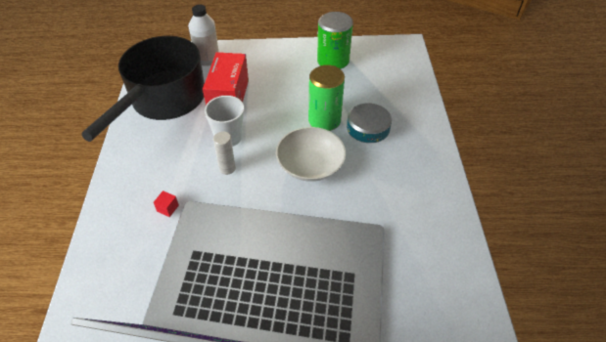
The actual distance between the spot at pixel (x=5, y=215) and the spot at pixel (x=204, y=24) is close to 126.9cm.
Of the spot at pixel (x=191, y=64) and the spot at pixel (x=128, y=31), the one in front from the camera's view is the spot at pixel (x=191, y=64).
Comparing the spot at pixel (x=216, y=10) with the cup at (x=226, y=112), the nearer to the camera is the cup at (x=226, y=112).
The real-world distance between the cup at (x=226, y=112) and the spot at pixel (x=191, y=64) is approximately 19.6cm.
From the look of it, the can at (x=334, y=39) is 103.9cm from the camera.
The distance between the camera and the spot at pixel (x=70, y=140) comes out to 202.5cm.
